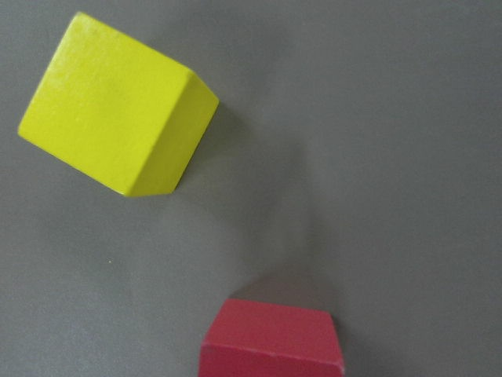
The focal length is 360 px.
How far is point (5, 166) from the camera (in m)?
0.19
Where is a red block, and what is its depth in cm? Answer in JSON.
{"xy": [255, 339], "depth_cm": 13.5}
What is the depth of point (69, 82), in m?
0.13
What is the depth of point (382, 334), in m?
0.17
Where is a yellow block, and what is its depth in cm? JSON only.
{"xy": [118, 109], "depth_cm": 13.1}
